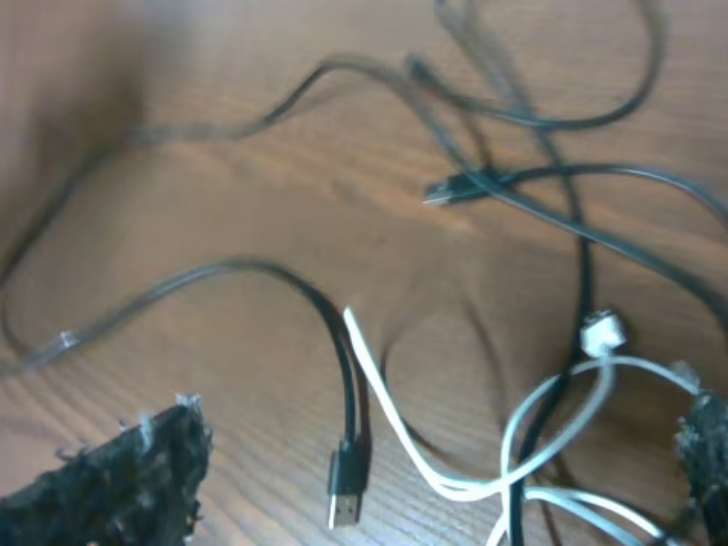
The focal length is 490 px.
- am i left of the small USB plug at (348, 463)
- no
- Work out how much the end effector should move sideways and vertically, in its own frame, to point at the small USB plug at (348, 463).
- left by 36 millimetres / down by 96 millimetres
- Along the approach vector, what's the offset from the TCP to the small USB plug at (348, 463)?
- 90 millimetres
